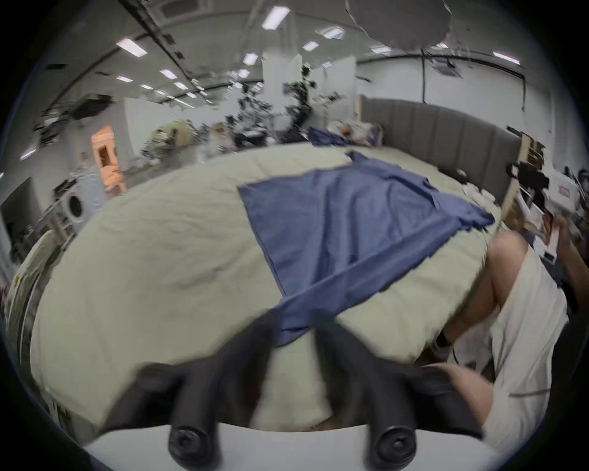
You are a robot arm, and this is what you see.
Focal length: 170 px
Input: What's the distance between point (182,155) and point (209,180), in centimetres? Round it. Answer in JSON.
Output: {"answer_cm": 572}
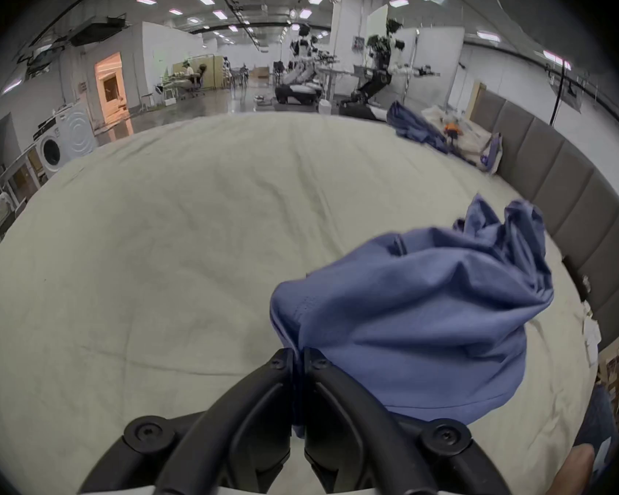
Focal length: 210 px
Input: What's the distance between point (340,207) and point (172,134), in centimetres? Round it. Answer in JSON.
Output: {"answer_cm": 56}
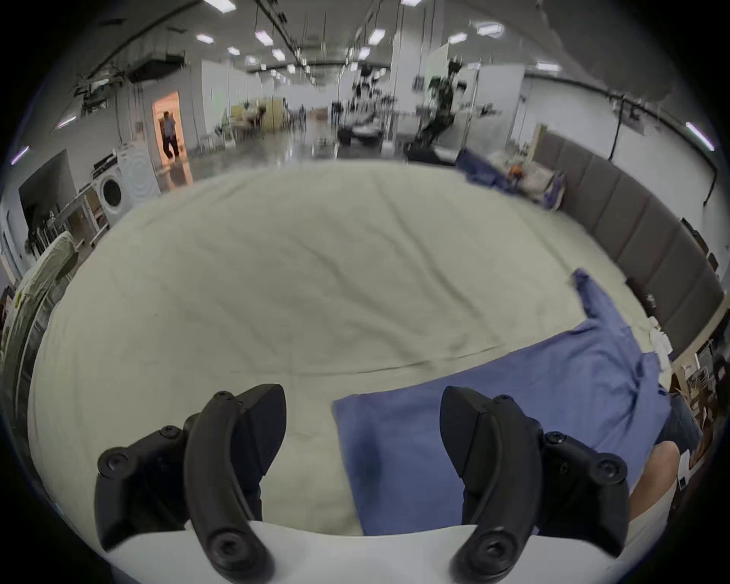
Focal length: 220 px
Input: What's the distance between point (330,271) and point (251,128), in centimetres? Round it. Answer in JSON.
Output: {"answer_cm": 674}
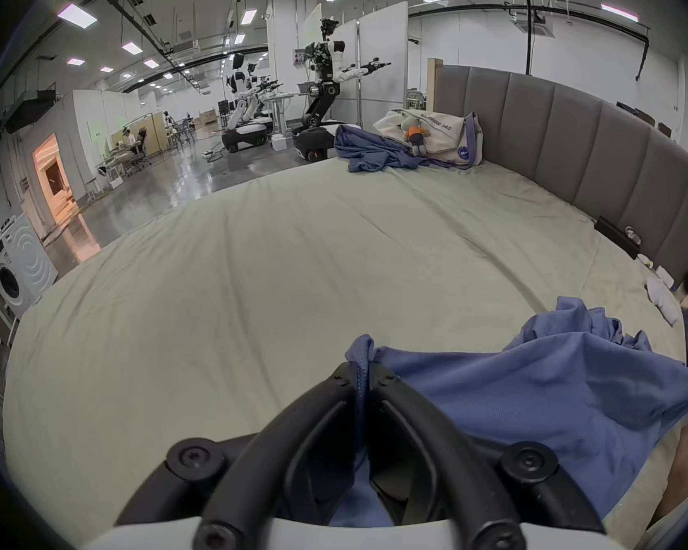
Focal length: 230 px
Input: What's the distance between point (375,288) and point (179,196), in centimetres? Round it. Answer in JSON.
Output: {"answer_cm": 275}
